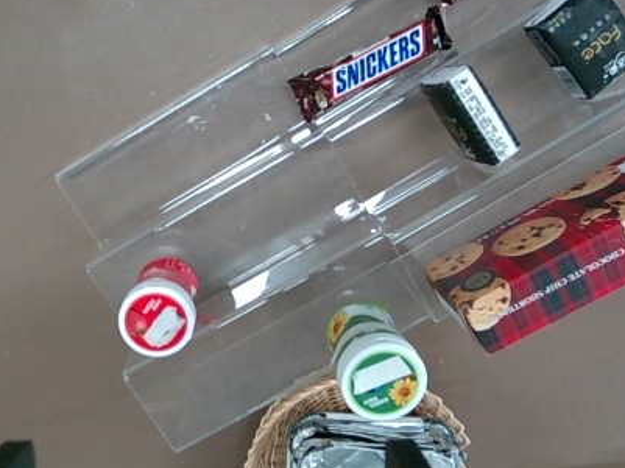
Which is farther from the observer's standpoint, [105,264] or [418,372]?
[105,264]

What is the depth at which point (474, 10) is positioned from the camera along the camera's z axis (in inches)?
21.29

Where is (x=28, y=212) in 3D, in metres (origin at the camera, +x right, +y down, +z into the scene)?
(-0.260, -0.019, 0.547)

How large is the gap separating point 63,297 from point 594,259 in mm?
446

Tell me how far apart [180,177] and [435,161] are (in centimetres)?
23.4

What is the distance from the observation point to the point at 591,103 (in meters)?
0.533

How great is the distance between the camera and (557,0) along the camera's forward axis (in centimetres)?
45.8

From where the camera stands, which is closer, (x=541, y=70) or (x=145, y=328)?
(x=145, y=328)

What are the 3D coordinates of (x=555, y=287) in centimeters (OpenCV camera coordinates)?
(14.5, 3.2, 38.9)

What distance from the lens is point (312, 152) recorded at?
1.843 feet

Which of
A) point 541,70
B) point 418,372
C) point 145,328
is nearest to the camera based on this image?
point 418,372

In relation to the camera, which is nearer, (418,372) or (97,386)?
(418,372)

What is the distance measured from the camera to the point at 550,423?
654 millimetres

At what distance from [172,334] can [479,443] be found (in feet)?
1.280

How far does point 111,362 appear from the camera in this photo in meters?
0.590

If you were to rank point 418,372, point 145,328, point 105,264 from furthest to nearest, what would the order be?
point 105,264 > point 145,328 > point 418,372

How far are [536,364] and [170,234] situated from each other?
0.379 meters

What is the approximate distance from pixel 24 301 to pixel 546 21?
498mm

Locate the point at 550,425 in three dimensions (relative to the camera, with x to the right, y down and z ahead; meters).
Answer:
(0.240, 0.194, 0.654)

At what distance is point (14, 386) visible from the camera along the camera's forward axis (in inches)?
23.13

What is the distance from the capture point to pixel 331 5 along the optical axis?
0.537 metres

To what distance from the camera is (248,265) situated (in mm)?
579

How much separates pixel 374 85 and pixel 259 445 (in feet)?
1.126
